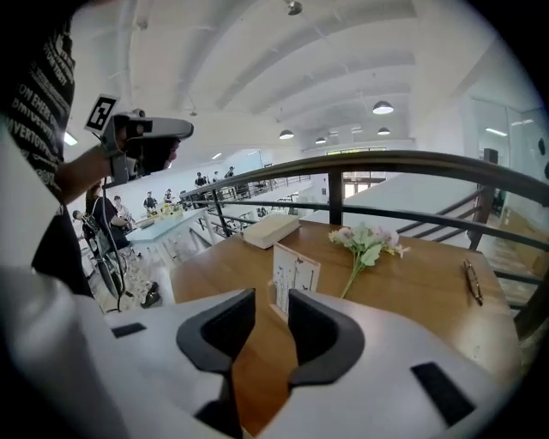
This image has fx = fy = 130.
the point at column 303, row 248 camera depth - 0.424 meters
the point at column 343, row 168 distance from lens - 0.464 meters
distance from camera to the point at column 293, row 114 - 4.344 meters
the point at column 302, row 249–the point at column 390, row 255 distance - 0.266 meters
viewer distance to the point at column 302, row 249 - 0.419 meters
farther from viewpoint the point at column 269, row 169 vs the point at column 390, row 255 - the point at column 269, row 169
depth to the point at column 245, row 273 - 0.360 meters
